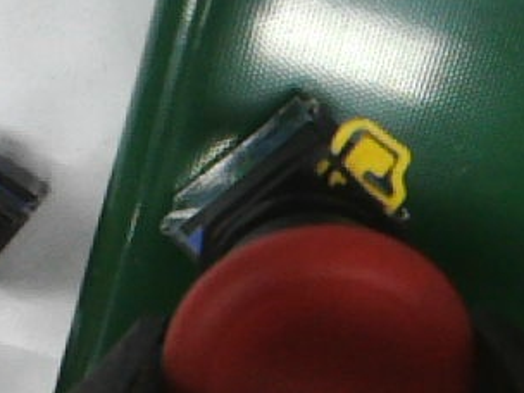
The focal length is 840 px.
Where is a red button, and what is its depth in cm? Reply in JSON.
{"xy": [319, 350], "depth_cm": 10.3}
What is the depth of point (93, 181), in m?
0.238
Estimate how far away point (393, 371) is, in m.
0.105
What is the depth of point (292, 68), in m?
0.166
